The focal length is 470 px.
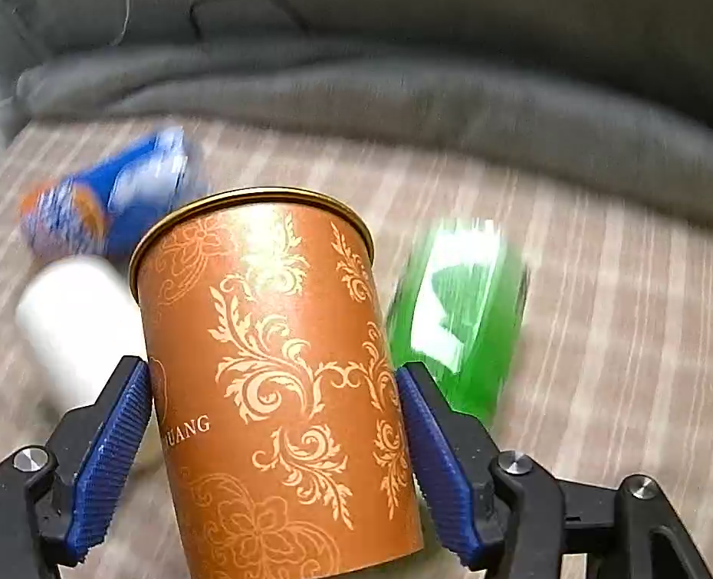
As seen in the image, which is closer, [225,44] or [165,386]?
[165,386]

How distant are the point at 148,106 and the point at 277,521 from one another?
374 mm

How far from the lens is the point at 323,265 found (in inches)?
4.09

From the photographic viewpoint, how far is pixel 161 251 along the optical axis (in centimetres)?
10.3

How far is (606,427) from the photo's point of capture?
206 mm

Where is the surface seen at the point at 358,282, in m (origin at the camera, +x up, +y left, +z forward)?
(0.002, 0.000, 0.109)

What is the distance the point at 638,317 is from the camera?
229 millimetres

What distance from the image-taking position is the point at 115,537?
0.207 metres

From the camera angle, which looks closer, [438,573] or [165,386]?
[165,386]

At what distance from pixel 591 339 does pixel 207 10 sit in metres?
0.346

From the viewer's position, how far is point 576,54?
0.793 feet

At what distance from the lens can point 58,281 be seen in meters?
0.209

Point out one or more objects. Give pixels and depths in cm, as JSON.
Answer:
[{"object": "green bottle", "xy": [458, 315], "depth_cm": 18.7}]

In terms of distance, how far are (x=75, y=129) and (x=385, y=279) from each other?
340 millimetres

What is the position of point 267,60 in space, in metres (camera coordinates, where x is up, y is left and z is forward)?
(0.164, 0.060, 0.306)

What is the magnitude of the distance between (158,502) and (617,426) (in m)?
0.238

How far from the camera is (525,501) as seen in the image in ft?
0.239

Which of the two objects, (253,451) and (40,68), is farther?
(40,68)
